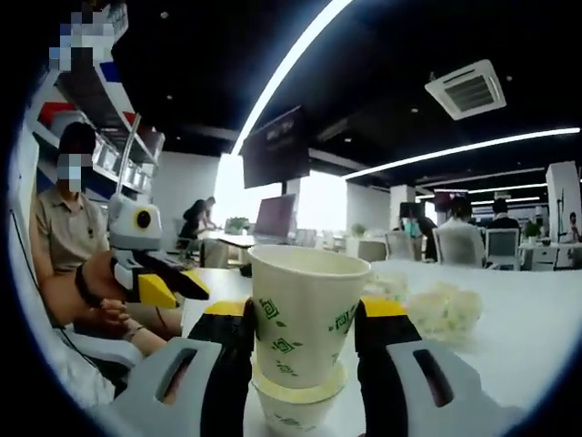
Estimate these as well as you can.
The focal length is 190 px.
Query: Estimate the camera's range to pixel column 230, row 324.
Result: About 7.4 centimetres from the camera.
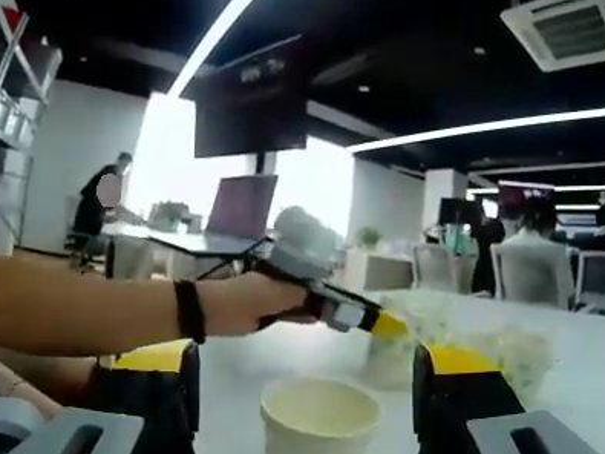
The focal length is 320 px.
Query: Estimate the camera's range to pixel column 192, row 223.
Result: About 278.4 centimetres from the camera.
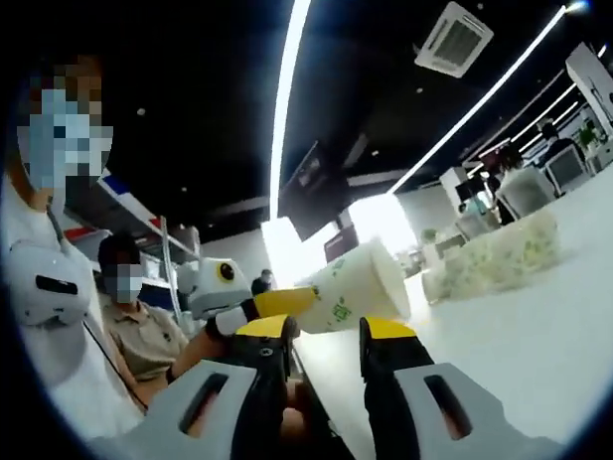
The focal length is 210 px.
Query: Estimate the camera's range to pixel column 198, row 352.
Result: About 18.8 centimetres from the camera.
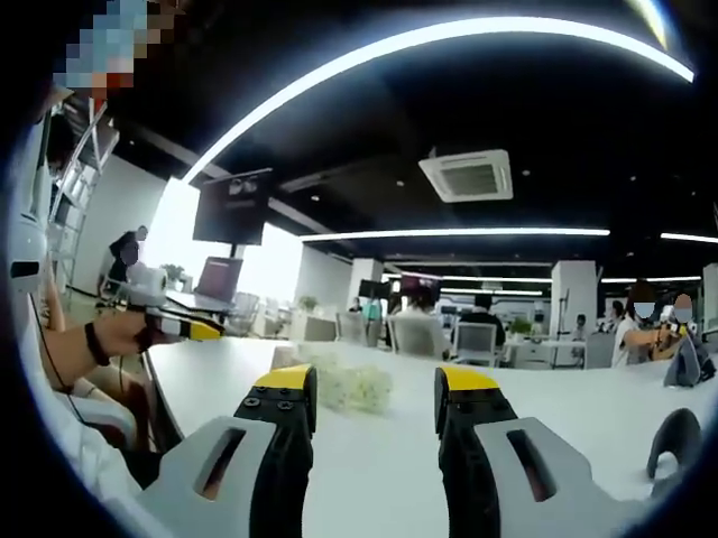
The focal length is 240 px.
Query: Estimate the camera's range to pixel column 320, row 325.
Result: About 372.6 centimetres from the camera.
